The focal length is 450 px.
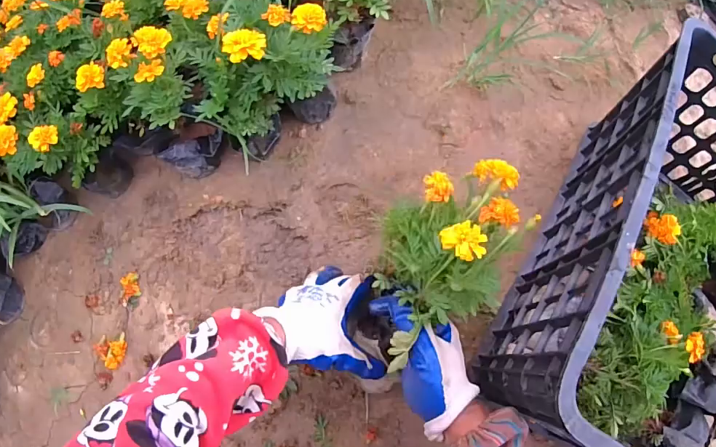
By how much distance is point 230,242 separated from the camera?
0.561 metres

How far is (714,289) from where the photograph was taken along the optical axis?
0.449 metres

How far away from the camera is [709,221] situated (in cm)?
44.2

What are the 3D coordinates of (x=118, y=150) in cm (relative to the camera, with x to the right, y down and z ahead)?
(-32.1, -11.4, 54.0)

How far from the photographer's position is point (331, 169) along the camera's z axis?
57.6 cm

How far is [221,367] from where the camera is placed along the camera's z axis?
0.311 metres

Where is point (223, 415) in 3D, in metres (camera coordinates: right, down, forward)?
(-0.102, 0.139, 0.299)

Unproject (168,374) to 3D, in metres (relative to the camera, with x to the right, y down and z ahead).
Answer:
(-0.141, 0.105, 0.294)

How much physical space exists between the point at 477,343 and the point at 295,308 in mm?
234

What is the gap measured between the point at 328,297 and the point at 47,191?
1.541ft

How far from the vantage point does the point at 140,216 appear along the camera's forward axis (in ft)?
1.861

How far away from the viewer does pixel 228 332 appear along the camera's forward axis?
1.112 ft

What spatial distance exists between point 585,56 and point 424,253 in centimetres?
50.7

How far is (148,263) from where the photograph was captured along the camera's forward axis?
54.7 cm

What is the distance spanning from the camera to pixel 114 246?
560mm
